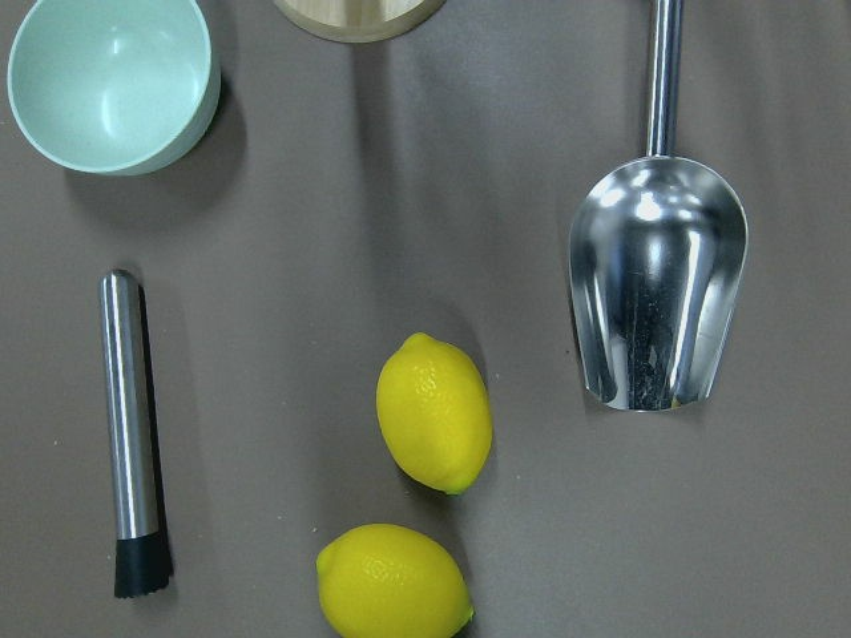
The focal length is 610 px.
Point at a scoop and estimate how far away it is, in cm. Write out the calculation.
Location: (657, 249)
Endpoints: (581, 205), (741, 205)
Size in pixels = 741 - 581 = 160 px
Physical size ≈ 8.5 cm
Depth = focal length · physical size / size in pixels = 610 · 8.5 / 160 = 32.4 cm
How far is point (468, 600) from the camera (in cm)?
35.4
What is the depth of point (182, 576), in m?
0.401
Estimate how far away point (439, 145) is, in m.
0.404
